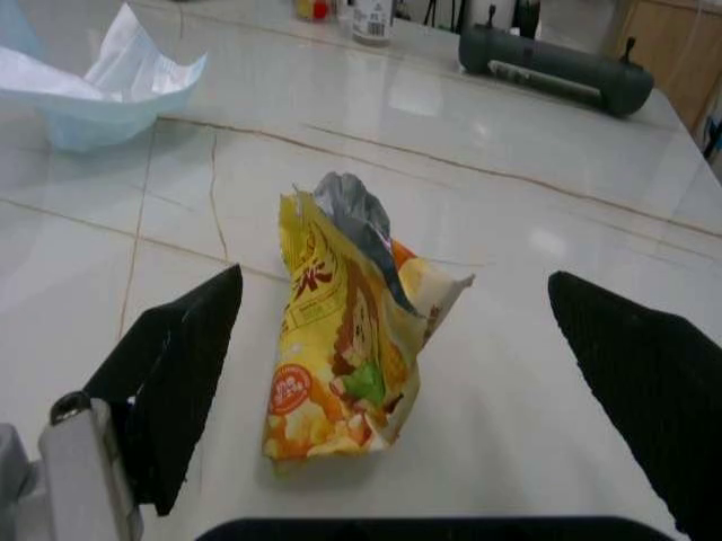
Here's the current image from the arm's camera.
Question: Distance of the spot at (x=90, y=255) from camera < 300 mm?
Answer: Yes.

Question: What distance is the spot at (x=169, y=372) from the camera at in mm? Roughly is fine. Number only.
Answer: 79

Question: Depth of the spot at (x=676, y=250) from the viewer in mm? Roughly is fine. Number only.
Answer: 241

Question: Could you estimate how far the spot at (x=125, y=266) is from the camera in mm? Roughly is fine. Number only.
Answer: 175

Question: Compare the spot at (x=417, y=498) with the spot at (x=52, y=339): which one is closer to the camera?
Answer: spot at (x=417, y=498)

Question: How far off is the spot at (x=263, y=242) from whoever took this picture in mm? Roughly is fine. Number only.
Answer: 198

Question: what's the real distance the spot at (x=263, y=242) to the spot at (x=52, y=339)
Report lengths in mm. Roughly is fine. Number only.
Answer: 95

